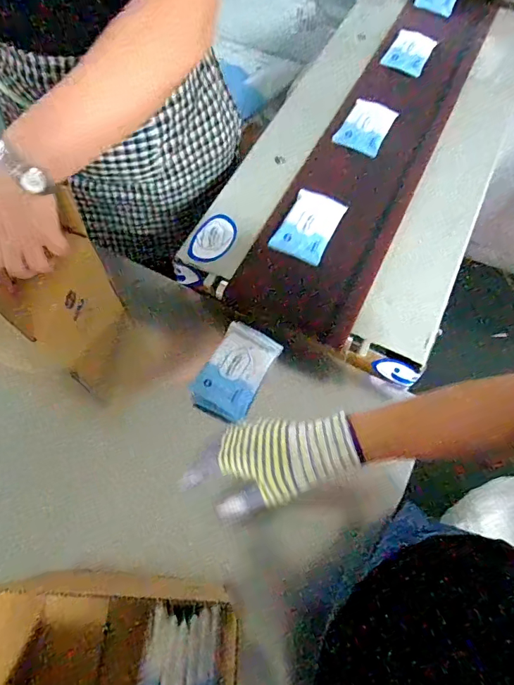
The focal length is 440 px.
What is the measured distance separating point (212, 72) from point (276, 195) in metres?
0.23

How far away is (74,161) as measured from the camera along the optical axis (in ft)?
1.52

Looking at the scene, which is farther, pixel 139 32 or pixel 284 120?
pixel 284 120

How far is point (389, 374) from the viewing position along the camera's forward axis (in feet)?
2.34

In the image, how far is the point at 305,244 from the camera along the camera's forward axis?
727mm

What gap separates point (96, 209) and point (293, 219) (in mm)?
383

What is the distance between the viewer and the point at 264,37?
1518 mm

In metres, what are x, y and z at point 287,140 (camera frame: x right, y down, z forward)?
(0.061, -0.403, 0.884)

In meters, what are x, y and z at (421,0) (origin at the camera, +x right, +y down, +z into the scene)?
(0.437, -0.911, 1.179)

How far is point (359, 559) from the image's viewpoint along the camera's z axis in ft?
1.90

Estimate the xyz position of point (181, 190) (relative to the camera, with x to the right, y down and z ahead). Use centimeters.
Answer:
(-14.3, -28.9, 84.1)

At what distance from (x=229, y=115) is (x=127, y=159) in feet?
0.68

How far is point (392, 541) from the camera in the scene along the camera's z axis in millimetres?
574

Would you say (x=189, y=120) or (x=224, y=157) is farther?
(x=224, y=157)

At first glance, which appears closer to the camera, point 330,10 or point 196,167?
point 196,167

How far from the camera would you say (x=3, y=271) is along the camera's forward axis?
0.51 m

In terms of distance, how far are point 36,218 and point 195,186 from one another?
417 mm

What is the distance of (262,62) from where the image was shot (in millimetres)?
1556

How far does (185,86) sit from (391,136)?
0.42 metres

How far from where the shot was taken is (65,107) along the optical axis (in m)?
0.45

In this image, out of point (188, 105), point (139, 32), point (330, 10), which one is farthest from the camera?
point (330, 10)

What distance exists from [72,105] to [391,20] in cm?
111.8

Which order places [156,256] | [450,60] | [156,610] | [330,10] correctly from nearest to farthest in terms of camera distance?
[156,610]
[156,256]
[450,60]
[330,10]
